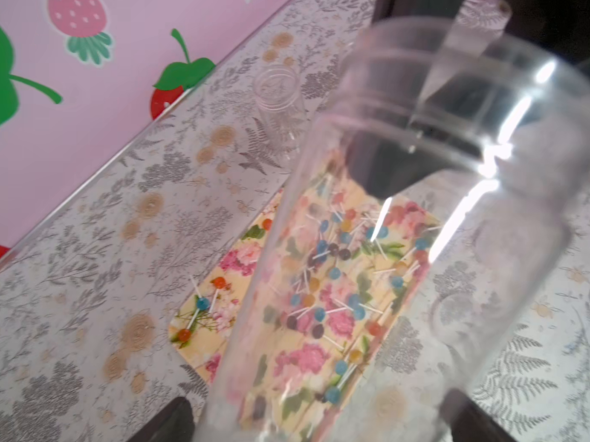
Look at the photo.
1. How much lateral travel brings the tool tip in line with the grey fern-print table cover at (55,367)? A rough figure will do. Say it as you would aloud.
left by thirty-three centimetres
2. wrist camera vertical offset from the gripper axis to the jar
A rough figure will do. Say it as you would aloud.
up by seven centimetres
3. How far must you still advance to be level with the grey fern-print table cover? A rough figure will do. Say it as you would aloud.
nineteen centimetres
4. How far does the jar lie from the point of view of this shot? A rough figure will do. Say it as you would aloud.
five centimetres
